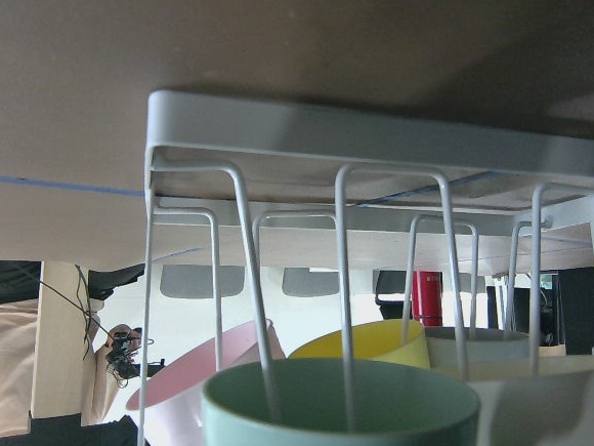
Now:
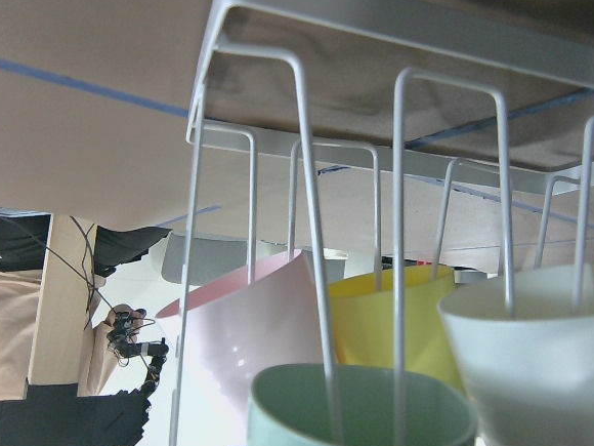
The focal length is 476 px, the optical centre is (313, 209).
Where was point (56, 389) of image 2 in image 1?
[60, 420]
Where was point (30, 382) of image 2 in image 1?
[33, 416]
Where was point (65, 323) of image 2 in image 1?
[64, 354]
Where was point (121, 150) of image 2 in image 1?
[91, 219]
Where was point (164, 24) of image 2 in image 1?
[105, 142]
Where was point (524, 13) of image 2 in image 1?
[453, 119]
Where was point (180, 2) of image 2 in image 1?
[116, 129]
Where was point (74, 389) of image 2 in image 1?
[77, 419]
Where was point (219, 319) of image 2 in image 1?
[187, 410]
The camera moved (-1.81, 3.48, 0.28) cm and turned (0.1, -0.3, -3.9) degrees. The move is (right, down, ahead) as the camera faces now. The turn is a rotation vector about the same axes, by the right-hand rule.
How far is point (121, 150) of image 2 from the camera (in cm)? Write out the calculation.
In image 1: (91, 219)
Lens distortion: small
Without the rotation = (91, 219) rotated by (-0.1, 0.3, 3.9) degrees = (94, 205)
Disparity in y = 205 - 150 = 55 px
Pixels from centre = 205 - 209 = -4 px
Depth = (focal length * move down - pixels from centre * move ahead) / disparity = (476 * 3.48 - (-4) * 0.28) / 55 = (1656.48 - (-1.12)) / 55 = 1657.6 / 55 = 30.1 cm
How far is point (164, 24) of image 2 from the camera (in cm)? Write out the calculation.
In image 1: (105, 142)
Lens distortion: small
Without the rotation = (105, 142) rotated by (-0.1, 0.3, 3.9) degrees = (113, 129)
Disparity in y = 129 - 24 = 105 px
Pixels from centre = 129 - 209 = -80 px
Depth = (focal length * move down - pixels from centre * move ahead) / disparity = (476 * 3.48 - (-80) * 0.28) / 105 = (1656.48 - (-22.4)) / 105 = 1678.88 / 105 = 16.0 cm
